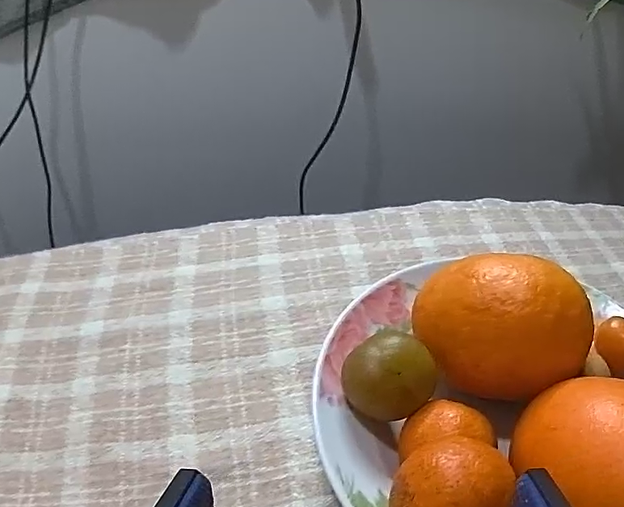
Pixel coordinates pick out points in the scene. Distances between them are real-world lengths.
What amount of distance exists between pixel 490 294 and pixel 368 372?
1.99 inches

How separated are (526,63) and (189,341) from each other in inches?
16.32

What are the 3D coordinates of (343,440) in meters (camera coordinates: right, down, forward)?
(0.011, 0.064, 0.163)

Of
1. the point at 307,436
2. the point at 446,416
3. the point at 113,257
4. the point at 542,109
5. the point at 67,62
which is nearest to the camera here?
the point at 446,416

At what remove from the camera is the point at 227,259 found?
29.1cm

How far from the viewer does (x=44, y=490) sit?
6.62 inches

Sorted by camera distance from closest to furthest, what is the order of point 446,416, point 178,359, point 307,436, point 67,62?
point 446,416
point 307,436
point 178,359
point 67,62

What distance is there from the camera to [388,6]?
15.58 inches

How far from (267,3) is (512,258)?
0.32 m

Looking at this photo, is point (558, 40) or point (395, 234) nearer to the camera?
point (395, 234)

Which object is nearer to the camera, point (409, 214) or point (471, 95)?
point (409, 214)

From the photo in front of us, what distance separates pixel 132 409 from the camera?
0.667 ft

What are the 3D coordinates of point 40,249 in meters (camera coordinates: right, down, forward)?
(-0.287, -0.016, 0.470)

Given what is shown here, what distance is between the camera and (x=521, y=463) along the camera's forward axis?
142 mm

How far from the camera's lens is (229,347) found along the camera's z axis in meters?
0.23

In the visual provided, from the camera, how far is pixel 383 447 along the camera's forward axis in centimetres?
17.2

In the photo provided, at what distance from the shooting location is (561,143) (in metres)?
0.51

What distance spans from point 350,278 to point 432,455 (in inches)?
6.24

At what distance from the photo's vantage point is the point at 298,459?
0.19 m

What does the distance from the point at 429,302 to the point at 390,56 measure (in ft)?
1.04

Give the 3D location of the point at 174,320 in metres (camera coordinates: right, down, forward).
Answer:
(-0.071, 0.033, 0.249)

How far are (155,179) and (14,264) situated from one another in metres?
0.19

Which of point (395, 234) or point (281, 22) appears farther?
point (281, 22)
